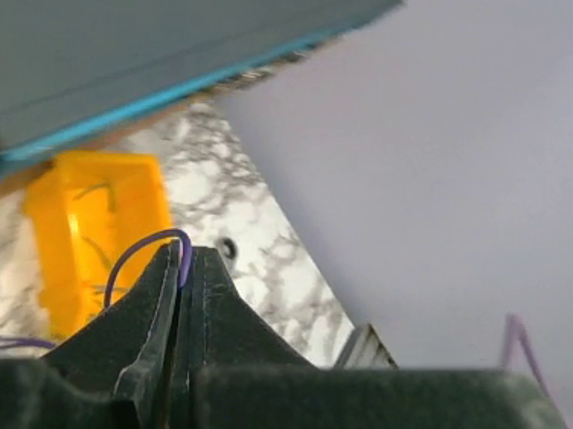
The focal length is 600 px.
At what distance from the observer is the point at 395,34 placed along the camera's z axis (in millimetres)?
724

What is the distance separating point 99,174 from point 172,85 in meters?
0.301

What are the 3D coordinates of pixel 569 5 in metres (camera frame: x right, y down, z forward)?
(0.290, -0.217, 0.639)

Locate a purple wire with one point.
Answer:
(139,245)

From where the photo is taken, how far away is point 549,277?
0.801 meters

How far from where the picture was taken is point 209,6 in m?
0.348

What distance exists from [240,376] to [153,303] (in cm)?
7.1

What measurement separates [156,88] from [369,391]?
0.927 ft

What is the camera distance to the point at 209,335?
0.088m

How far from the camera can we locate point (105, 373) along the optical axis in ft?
0.233

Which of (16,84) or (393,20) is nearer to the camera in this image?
(16,84)

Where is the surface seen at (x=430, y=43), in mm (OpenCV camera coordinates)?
(167, -202, 713)

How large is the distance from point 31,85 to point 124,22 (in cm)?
7.2

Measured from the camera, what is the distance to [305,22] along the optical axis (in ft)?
1.390

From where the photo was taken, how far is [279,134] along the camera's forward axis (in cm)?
85.9

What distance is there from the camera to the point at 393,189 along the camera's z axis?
82.9 centimetres

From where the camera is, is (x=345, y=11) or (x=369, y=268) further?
(x=369, y=268)

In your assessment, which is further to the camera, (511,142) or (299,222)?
(299,222)
